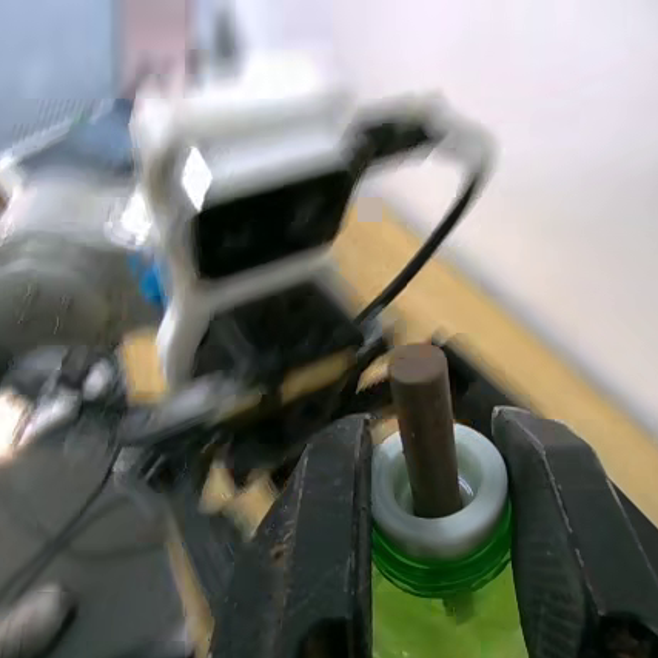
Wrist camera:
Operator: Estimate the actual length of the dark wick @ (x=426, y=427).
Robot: 2.6 cm.
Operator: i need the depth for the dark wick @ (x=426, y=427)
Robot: 8.1 cm.
